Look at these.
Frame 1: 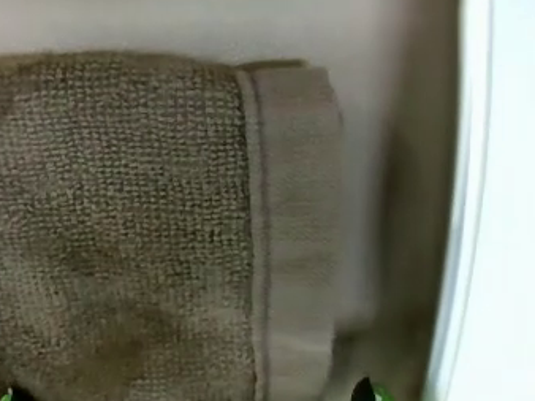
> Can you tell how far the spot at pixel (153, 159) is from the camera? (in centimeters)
About 11.6 cm
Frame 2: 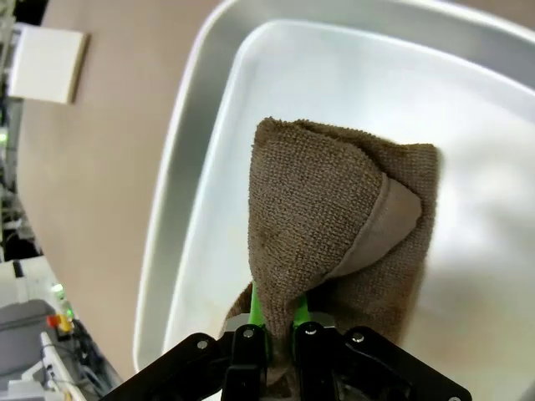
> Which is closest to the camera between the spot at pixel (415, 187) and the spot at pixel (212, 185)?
The spot at pixel (415, 187)
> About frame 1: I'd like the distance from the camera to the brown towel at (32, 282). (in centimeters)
About 12.0 cm
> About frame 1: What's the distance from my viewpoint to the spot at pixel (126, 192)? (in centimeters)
About 11.8 cm
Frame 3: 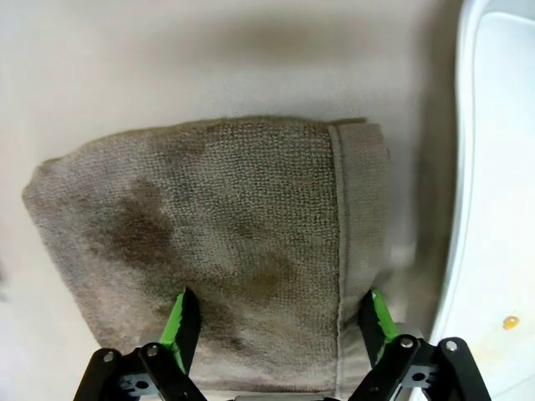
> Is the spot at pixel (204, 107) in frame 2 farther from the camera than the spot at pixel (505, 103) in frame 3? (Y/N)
Y
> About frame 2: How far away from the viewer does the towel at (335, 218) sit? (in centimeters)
About 10.1 cm
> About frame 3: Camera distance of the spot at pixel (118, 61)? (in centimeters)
About 10.6 cm
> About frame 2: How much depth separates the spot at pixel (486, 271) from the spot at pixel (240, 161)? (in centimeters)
About 7.5 cm
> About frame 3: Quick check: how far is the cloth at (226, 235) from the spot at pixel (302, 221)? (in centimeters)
About 3.1 cm
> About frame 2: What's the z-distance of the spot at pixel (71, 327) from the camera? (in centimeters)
About 76.0 cm
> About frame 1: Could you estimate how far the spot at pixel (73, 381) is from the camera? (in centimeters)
About 13.0 cm
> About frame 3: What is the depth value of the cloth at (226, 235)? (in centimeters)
About 12.4 cm
